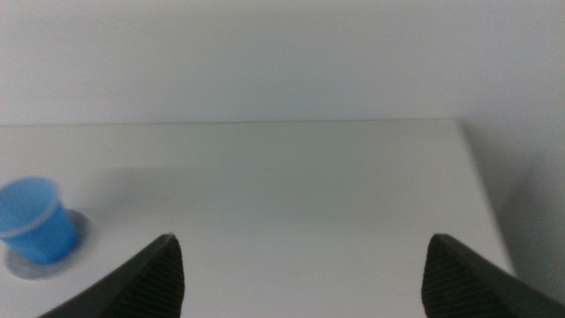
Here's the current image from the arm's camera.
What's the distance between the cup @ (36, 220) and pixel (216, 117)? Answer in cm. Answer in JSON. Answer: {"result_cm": 27.1}
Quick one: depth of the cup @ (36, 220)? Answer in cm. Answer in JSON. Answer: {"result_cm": 40.1}
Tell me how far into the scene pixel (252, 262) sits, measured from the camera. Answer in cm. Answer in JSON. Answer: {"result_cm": 43.0}
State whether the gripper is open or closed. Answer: It is open.
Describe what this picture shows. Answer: A blurry view past two dark gripper fingertips shows a pale grey surface, mostly bare, with a blue cup-like object on a round grey base at the left edge.
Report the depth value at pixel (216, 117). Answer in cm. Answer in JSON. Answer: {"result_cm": 58.8}
